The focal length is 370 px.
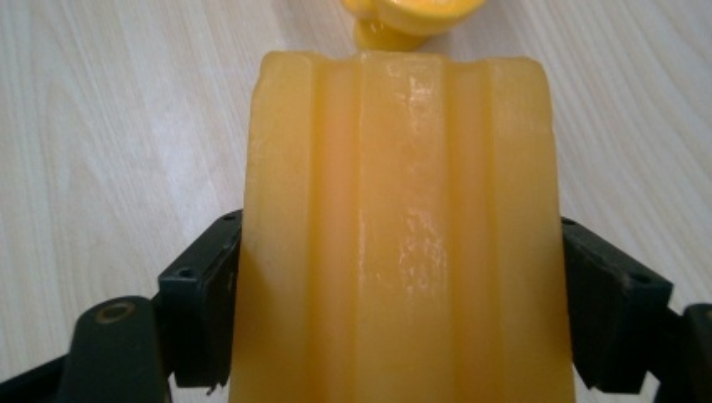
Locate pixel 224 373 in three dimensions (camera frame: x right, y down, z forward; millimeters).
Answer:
(-26, 34, 72)

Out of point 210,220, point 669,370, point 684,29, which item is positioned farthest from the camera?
point 684,29

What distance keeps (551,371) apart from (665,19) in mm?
212

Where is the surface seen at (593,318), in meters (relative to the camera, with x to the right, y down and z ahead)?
(0.045, 0.022, 0.069)

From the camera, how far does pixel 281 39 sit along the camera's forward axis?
0.600 ft

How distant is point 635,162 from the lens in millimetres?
177

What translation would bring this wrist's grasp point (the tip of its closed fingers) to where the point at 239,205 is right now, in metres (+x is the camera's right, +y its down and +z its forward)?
(-0.063, -0.004, 0.057)

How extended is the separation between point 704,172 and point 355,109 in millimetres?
196

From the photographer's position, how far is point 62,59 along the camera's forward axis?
178 millimetres

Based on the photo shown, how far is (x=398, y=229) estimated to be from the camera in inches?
2.95

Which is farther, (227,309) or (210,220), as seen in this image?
(210,220)

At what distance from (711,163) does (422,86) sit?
0.612 ft

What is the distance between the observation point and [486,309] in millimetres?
74

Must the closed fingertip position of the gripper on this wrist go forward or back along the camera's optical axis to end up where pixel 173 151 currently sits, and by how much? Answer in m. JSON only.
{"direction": "forward", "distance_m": 0.060}

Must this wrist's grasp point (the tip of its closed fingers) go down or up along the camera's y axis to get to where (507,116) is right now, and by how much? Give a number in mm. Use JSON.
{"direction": "up", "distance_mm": 25}

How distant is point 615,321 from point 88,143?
210 millimetres

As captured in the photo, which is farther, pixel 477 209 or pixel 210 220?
pixel 210 220

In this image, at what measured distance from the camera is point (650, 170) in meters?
0.177

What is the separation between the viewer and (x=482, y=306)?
7.4 centimetres

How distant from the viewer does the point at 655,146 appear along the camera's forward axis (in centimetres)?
17.9

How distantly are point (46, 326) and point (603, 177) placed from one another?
0.265m

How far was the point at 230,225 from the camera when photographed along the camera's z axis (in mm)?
83

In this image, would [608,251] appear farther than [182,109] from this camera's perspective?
No

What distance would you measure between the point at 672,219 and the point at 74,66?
0.981 feet

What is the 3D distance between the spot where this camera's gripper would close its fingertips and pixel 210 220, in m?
0.094

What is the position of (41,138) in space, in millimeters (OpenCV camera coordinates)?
(-149, -30, 172)

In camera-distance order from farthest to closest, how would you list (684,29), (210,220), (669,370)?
(684,29), (210,220), (669,370)
